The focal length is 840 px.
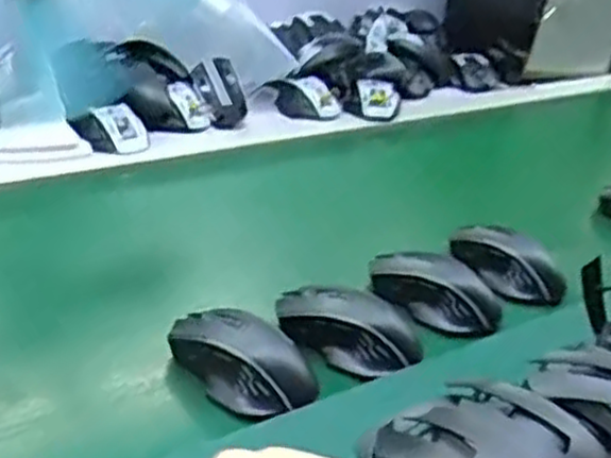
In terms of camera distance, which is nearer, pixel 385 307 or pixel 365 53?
pixel 385 307

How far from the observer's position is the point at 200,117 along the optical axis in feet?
3.416

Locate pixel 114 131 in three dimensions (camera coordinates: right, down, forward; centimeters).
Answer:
(-21.3, -10.9, 93.5)

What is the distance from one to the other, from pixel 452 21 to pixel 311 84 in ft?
2.027

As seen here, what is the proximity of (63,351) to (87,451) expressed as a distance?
111mm

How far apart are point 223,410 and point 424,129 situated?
739 mm

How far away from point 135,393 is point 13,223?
0.224 m

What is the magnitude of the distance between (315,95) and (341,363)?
0.589 m

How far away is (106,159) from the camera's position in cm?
90.6

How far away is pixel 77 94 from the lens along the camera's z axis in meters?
0.964

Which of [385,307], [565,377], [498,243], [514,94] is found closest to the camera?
[565,377]

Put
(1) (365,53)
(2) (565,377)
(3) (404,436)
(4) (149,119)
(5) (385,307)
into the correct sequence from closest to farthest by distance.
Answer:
1. (3) (404,436)
2. (2) (565,377)
3. (5) (385,307)
4. (4) (149,119)
5. (1) (365,53)

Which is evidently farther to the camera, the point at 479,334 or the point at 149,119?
the point at 149,119

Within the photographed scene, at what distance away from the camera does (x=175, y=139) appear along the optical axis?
38.38 inches

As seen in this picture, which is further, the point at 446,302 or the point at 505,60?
the point at 505,60

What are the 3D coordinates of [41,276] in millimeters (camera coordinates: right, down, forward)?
(-278, 50, 883)

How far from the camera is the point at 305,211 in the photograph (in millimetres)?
1543

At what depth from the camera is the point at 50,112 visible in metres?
0.906

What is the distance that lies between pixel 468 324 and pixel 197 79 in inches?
22.12

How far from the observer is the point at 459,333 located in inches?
27.85

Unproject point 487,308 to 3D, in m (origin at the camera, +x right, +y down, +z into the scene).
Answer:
(0.153, 0.067, 0.711)

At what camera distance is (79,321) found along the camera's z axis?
2.977 feet

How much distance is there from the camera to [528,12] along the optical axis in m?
1.418
